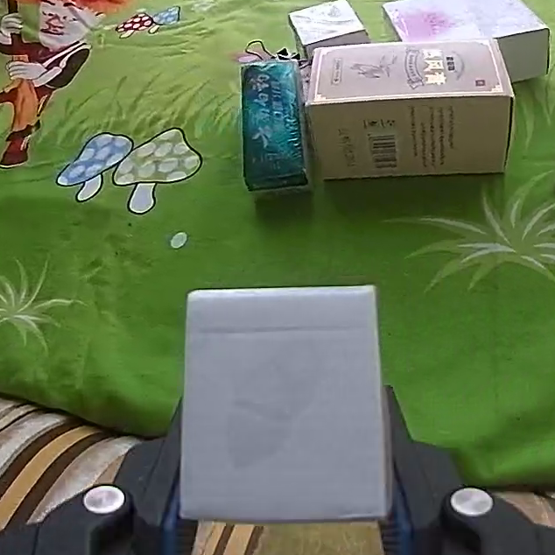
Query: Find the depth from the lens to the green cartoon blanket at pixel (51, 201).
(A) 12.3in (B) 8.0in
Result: A
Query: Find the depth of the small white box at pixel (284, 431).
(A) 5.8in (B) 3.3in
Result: B
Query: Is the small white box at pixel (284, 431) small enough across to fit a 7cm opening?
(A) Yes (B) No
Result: A
